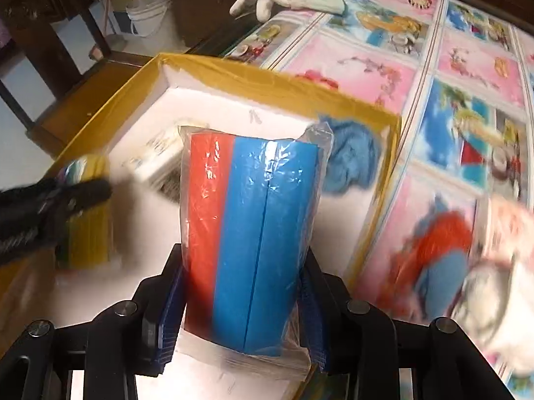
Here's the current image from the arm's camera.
Q: Grasp planning: width of the red-blue sponge pack located at x=251, y=193?
A: It's about 4.2 centimeters across.
Q: How far is the red-blue sponge pack located at x=251, y=193 from where the picture was taken?
A: The depth is 9.3 centimeters.
